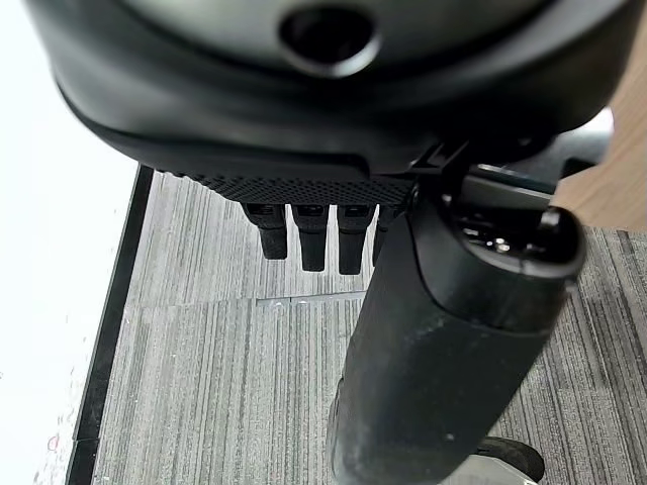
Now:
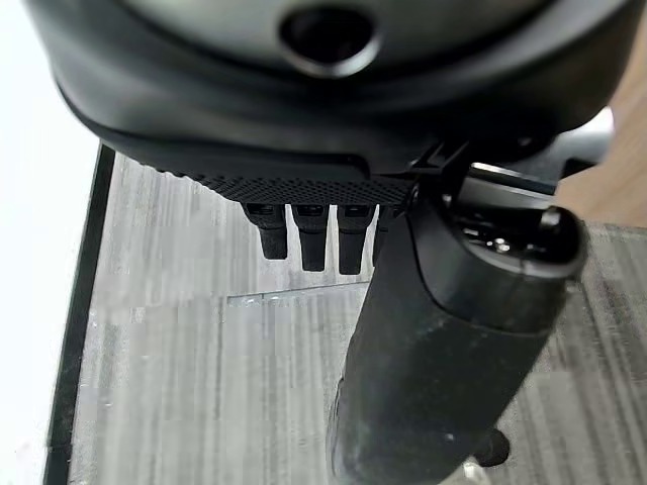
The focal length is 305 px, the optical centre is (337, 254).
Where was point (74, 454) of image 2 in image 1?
[100, 448]
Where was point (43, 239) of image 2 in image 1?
[87, 237]
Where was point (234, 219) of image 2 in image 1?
hidden
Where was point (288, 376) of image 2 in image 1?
[313, 381]
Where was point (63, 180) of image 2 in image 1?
[108, 183]
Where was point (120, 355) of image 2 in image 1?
[151, 351]
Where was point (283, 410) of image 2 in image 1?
[307, 415]
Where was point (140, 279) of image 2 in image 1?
[173, 279]
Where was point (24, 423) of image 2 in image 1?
[55, 414]
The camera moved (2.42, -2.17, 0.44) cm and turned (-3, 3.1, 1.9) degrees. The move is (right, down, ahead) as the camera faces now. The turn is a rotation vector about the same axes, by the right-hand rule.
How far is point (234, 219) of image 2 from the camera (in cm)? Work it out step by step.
Match in image 1: hidden, so can't triangulate
Estimated depth: about 69.8 cm
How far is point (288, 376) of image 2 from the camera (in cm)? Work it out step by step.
Match in image 1: (313, 381)
Lens distortion: small
Corrected for the turn = (313, 381) rotated by (3, -3.1, -1.9) degrees = (301, 364)
Parallax in x = 301 - 288 = 13 px
Pixels from centre = 301 - 337 = -36 px
Depth = (focal length * move right - pixels from centre * move ahead) / parallax = (305 * 2.42 - (-36) * 0.44) / 13 = (738.1 - (-15.84)) / 13 = 753.94 / 13 = 58.0 cm
